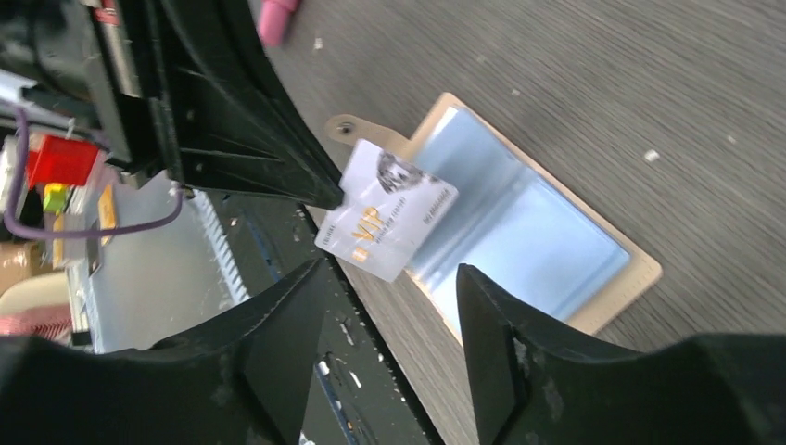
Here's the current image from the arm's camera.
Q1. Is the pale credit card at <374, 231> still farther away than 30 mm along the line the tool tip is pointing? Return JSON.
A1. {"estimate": true}

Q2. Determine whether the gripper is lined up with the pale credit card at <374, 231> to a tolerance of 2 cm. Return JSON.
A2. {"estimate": false}

